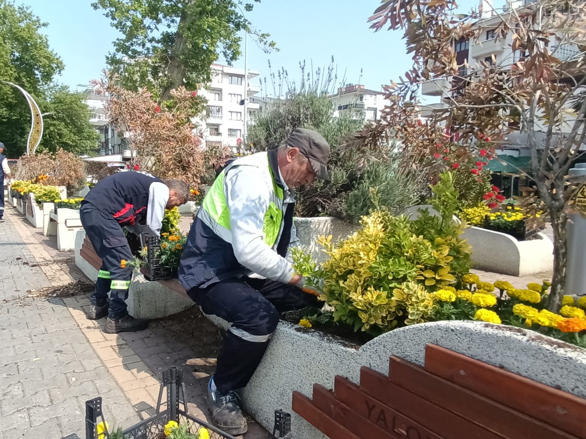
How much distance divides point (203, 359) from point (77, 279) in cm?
303

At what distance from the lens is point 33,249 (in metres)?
7.77

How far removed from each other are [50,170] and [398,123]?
15.4m

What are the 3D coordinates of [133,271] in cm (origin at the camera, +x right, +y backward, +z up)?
(-137, -402, -45)

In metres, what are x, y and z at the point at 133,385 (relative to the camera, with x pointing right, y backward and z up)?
(-1.02, -2.99, -1.06)

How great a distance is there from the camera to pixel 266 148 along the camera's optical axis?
664 centimetres

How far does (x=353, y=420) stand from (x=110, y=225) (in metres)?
2.78

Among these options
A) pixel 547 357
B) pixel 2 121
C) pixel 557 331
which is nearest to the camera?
pixel 547 357

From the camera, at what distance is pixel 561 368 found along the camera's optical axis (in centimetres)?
143

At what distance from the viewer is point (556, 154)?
2.29m

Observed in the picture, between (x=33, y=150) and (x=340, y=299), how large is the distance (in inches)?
817

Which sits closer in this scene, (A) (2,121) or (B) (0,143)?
(B) (0,143)

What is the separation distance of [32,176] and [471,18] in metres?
16.6

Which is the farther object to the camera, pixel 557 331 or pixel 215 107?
pixel 215 107

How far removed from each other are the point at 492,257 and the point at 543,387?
584 centimetres

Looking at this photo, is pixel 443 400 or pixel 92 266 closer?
pixel 443 400

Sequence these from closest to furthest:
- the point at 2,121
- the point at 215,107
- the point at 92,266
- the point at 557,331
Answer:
the point at 557,331
the point at 92,266
the point at 2,121
the point at 215,107

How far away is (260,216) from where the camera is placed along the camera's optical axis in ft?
8.07

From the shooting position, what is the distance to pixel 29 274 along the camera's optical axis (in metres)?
5.96

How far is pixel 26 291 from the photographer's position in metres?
5.12

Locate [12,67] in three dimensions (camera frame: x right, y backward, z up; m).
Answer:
(-17.97, -28.98, 9.77)

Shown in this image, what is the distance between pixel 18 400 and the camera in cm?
271

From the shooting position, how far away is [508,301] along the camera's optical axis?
7.94 ft
